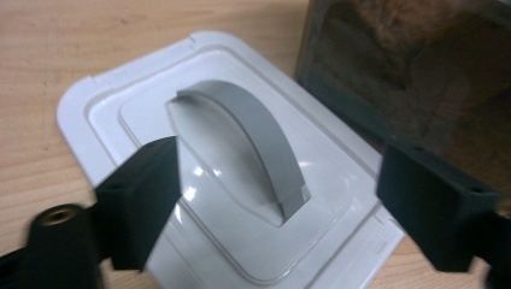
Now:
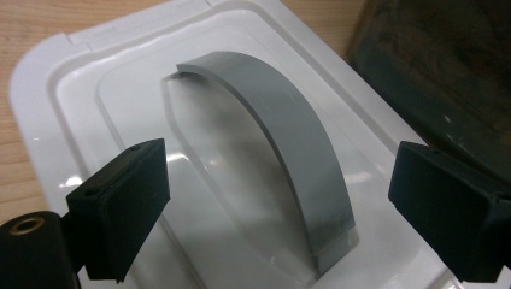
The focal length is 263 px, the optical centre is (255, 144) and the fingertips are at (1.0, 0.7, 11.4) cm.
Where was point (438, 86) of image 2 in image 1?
[353, 90]
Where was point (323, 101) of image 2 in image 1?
[281, 110]
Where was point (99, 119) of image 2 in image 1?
[123, 133]
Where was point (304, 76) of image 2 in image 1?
[266, 93]
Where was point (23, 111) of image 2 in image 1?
[69, 131]
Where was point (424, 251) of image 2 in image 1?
[357, 198]
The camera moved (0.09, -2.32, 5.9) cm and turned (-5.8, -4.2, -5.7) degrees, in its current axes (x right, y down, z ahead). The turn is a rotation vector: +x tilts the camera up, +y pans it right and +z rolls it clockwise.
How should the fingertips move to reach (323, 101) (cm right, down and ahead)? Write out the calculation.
Same point in image 1: (281, 110)
Lens distortion: small
Without the rotation = (281, 110) rotated by (5.8, 4.2, 5.7) degrees = (306, 86)
Shift in x = 306 - 323 = -17 px
Pixels from centre = 306 - 255 = 51 px
Depth = (focal length * move right - pixels from centre * move ahead) / shift = (263 * 0.09 - 51 * 5.9) / (-17) = (23.67 - 300.9) / (-17) = -277.23 / (-17) = 16.3 cm
Right of the camera = (x - centre x) * depth / focal length = (323 - 255) * 16.3 / 263 = 4.2 cm
Down from the camera = (y - centre y) * depth / focal length = (101 - 144) * 16.3 / 263 = -2.7 cm
Offset = (right, down, depth) - fingertips = (4.2, -2.7, 16.3) - (1.0, 0.7, 11.4) = (3.2, -3.4, 4.9) cm
If I closed now, would that point be between the fingertips? no
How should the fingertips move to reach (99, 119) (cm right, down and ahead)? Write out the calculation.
Same point in image 1: (123, 133)
Lens distortion: small
Without the rotation = (123, 133) rotated by (5.8, 4.2, 5.7) degrees = (148, 95)
Shift in x = 148 - 99 = 49 px
Pixels from centre = 148 - 255 = -107 px
Depth = (focal length * move right - pixels from centre * move ahead) / shift = (263 * 0.09 - (-107) * 5.9) / 49 = (23.67 - (-631.3)) / 49 = 654.97 / 49 = 13.4 cm
Right of the camera = (x - centre x) * depth / focal length = (99 - 255) * 13.4 / 263 = -7.9 cm
Down from the camera = (y - centre y) * depth / focal length = (119 - 144) * 13.4 / 263 = -1.3 cm
Offset = (right, down, depth) - fingertips = (-7.9, -1.3, 13.4) - (1.0, 0.7, 11.4) = (-8.9, -2.0, 2.0) cm
If I closed now, would that point be between the fingertips? no
